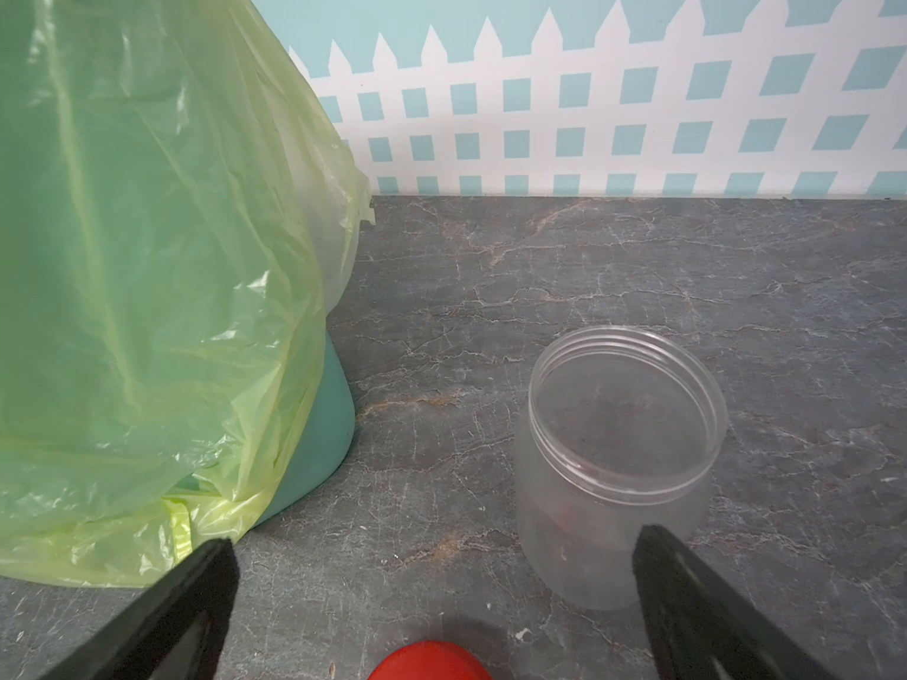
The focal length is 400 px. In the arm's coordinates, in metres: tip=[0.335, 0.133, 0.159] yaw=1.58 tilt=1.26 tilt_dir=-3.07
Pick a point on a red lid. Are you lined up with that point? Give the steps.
Red lid: at (429, 676)
Where the gripper would land if lowered vertically: (473, 668)
Offset right in the picture ≈ -0.019 m
Offset up in the picture ≈ -0.003 m
Picture right, in the arm's axes = (cos(yaw), sin(yaw)) = (cos(1.58), sin(1.58)) = (-0.009, 1.000)
Picture up, in the arm's axes = (-sin(yaw), cos(yaw)) = (-1.000, -0.009)
Move = offset right × picture right + offset up × picture up = -0.019 × (-0.009, 1.000) + (-0.003) × (-1.000, -0.009) = (0.003, -0.019) m
Target = tip + move = (0.335, 0.133) + (0.003, -0.019) = (0.338, 0.114) m
Distance to move = √(0.003² + (-0.019)²) = 0.019 m
Lined up (within 0.02 m)? 0.019 < 0.02, so yes
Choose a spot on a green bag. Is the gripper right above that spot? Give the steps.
Green bag: at (58, 161)
Where the gripper would land if lowered vertically: (473, 668)
Offset right in the picture ≈ -0.079 m
Offset up in the picture ≈ 0.066 m
Picture right, in the arm's axes = (cos(yaw), sin(yaw)) = (cos(1.58), sin(1.58)) = (-0.009, 1.000)
Picture up, in the arm's axes = (-sin(yaw), cos(yaw)) = (-1.000, -0.009)
Move = offset right × picture right + offset up × picture up = -0.079 × (-0.009, 1.000) + 0.066 × (-1.000, -0.009) = (-0.065, -0.080) m
Target = tip + move = (0.335, 0.133) + (-0.065, -0.080) = (0.270, 0.053) m
Distance to move = √((-0.065)² + (-0.080)²) = 0.103 m
Lined up (within 0.02 m)? 0.103 ≥ 0.02, so no
